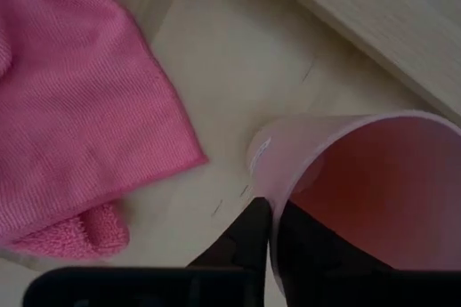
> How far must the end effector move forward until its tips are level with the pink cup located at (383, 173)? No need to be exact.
4 cm ahead.
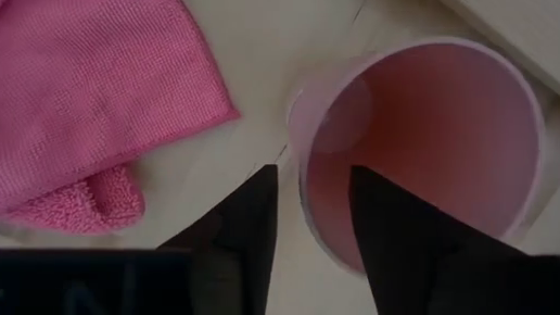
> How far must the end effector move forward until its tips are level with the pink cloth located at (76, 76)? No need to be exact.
8 cm ahead.
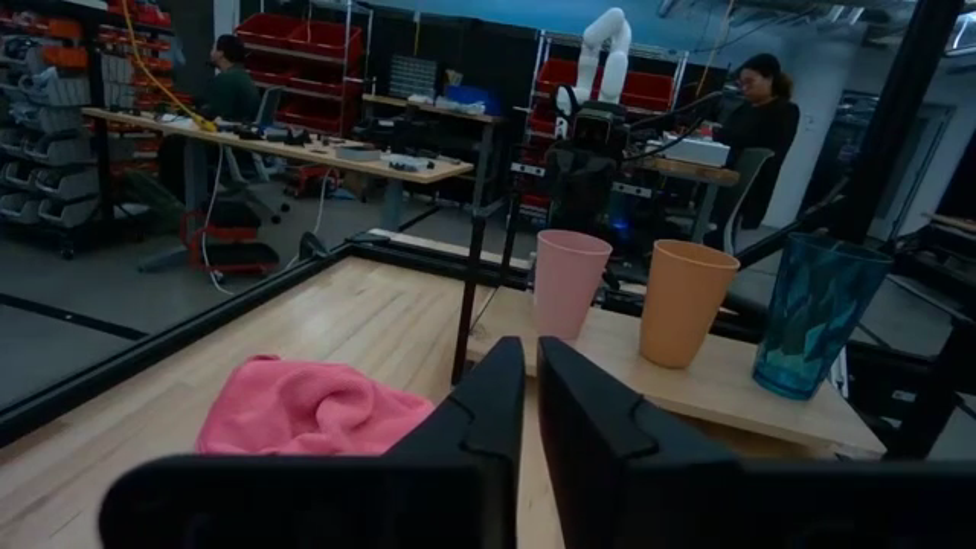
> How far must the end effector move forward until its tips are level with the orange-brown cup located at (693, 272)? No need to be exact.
36 cm ahead.
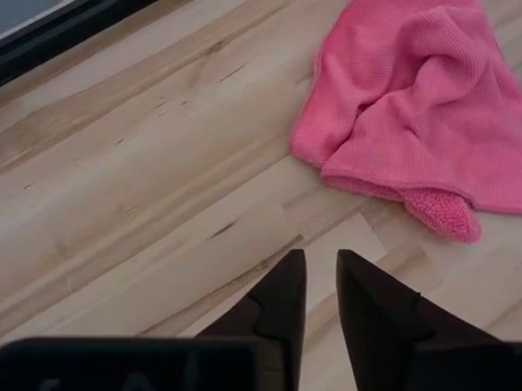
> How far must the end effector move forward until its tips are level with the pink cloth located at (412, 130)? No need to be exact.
19 cm ahead.
